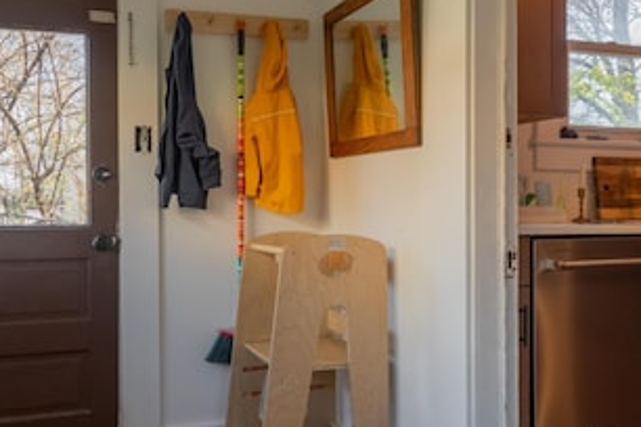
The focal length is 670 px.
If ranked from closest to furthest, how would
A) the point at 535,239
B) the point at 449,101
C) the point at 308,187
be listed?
the point at 449,101 < the point at 535,239 < the point at 308,187

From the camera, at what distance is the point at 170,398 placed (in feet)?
8.58

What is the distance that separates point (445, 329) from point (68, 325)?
1.40m

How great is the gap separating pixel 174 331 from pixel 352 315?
822 mm

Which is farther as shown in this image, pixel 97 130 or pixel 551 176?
pixel 551 176

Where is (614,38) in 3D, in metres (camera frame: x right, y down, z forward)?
(1.36, -0.82, 3.24)

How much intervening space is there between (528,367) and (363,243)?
29.7 inches

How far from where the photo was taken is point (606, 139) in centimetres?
317

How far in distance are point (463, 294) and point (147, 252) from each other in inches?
48.8

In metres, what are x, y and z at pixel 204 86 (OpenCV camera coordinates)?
(-0.47, -0.51, 2.63)

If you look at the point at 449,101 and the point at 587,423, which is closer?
the point at 449,101

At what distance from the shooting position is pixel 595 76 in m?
3.20

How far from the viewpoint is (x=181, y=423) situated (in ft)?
8.65

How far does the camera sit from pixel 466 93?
1.90 meters

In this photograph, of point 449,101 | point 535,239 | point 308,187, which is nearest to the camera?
point 449,101

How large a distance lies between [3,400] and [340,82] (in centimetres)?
175

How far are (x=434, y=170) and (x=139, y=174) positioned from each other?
115cm

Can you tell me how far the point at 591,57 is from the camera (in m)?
3.20

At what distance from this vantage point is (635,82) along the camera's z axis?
3.30 m

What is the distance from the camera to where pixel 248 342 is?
2488 millimetres

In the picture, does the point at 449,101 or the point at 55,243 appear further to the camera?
the point at 55,243

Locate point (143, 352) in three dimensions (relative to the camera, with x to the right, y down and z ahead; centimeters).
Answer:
(-69, 54, 254)

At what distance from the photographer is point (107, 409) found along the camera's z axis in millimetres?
2522
